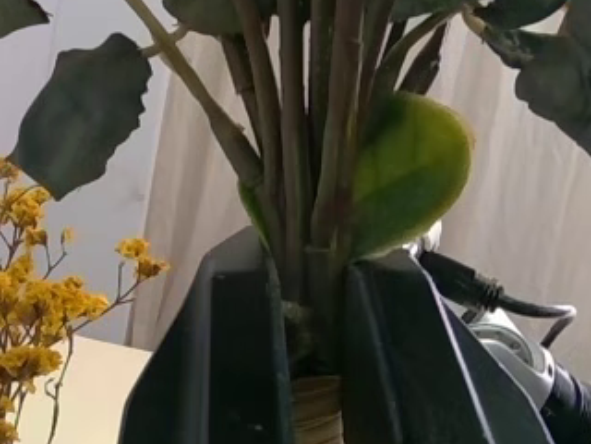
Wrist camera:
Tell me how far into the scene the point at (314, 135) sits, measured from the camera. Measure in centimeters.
Approximately 8.6 cm.
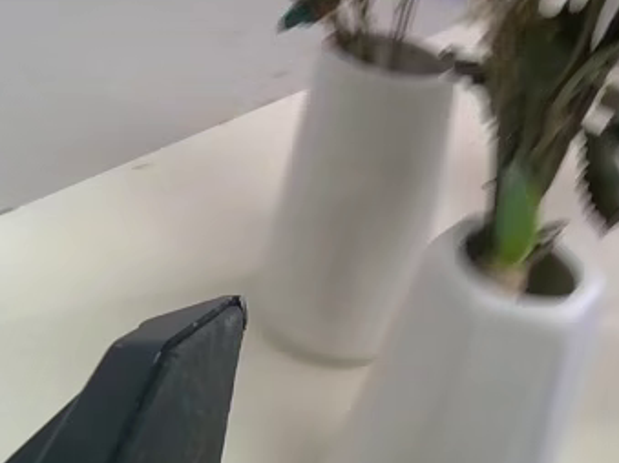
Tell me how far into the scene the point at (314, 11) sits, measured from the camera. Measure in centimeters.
Approximately 28.0 cm.
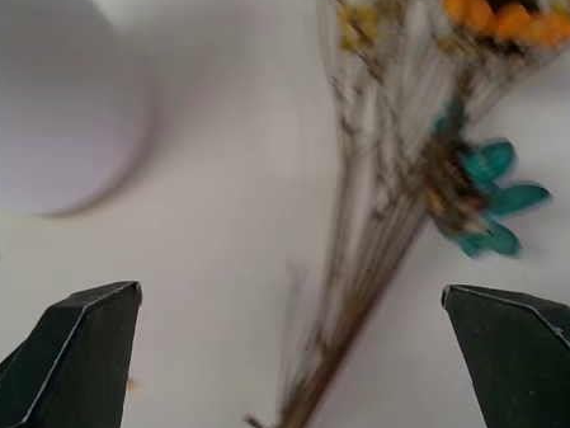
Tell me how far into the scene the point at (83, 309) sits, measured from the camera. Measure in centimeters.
Approximately 7.4 cm.
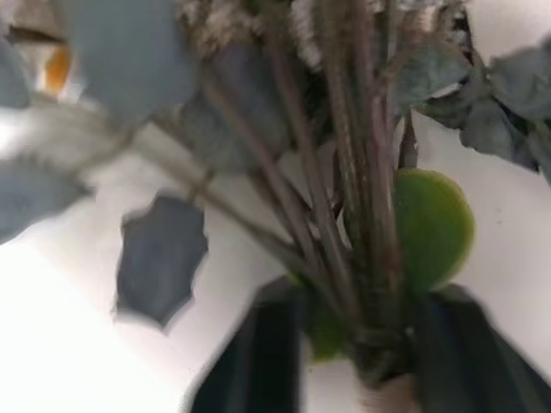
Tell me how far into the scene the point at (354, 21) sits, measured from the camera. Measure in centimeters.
Approximately 8.5 cm.
